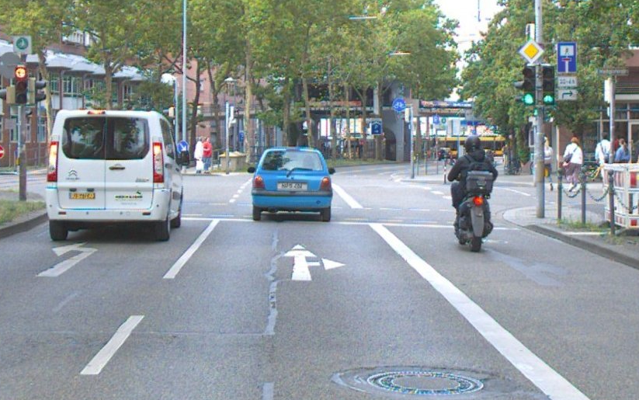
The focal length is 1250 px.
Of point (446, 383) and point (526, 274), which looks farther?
point (526, 274)

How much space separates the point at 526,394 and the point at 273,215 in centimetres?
1833

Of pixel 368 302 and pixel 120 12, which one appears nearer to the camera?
pixel 368 302

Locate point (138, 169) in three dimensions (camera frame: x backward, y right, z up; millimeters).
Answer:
(-18746, -2698, 429)

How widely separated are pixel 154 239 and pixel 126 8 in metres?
52.7

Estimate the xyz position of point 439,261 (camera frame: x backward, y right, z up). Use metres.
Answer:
(-16.82, 1.61, -0.78)

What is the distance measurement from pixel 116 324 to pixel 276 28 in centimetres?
5449

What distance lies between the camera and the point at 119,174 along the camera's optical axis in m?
18.8

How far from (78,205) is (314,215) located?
817 cm

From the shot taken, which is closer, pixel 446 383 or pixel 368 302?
pixel 446 383

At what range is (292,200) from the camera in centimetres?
2371

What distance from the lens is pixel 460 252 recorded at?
59.4 feet

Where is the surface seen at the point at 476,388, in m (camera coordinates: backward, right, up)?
(-8.25, 1.03, -1.17)

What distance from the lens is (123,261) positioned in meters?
16.1

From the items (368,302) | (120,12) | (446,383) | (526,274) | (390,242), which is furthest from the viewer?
(120,12)

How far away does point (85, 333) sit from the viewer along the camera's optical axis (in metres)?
10.2

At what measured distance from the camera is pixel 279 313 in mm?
11494

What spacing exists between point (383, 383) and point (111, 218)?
11.0 metres

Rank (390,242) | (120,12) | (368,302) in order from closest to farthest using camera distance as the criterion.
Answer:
1. (368,302)
2. (390,242)
3. (120,12)

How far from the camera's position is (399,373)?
869 centimetres

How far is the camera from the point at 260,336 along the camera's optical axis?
10.1 metres

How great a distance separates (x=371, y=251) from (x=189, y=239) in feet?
10.3

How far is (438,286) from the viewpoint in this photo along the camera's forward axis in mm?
13906
